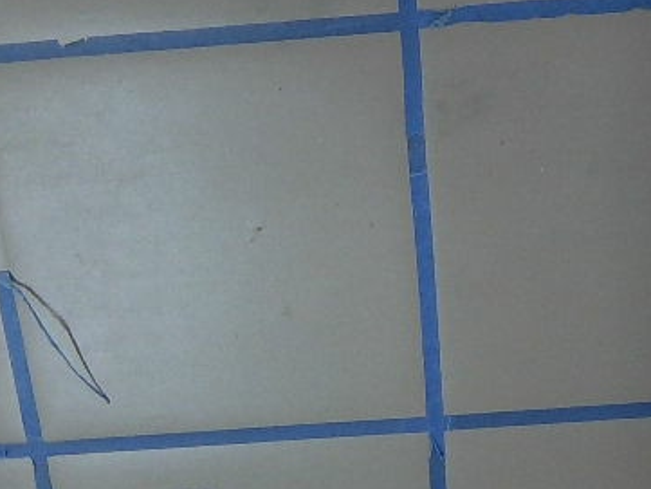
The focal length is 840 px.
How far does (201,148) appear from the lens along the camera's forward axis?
476mm

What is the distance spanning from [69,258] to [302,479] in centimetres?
19.4

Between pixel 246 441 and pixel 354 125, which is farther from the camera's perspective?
pixel 246 441

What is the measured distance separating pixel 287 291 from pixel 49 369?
0.503ft

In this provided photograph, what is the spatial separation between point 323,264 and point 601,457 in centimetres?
20.8

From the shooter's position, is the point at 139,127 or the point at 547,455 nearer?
the point at 139,127

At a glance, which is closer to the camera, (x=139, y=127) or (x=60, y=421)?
(x=139, y=127)

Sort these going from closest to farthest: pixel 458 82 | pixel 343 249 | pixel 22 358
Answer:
pixel 458 82
pixel 343 249
pixel 22 358

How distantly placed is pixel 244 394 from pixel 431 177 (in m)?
0.175

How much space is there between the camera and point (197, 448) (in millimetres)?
531

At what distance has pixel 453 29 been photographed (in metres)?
0.444

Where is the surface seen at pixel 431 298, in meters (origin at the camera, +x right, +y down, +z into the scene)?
(0.062, 0.032, 0.489)

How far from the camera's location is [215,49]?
1.506 feet

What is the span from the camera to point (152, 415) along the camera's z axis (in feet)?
1.731

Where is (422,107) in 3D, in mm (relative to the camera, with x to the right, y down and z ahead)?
(54, -76, 457)

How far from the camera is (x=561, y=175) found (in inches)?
18.14

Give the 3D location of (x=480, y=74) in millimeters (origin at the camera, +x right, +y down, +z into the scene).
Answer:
(84, -93, 449)

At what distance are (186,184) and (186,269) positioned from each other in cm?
5.1

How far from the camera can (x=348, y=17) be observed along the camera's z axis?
0.447 meters

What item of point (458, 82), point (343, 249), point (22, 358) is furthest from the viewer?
point (22, 358)

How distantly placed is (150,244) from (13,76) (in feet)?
0.387

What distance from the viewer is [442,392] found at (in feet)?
1.659

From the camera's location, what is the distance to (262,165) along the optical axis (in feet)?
1.560
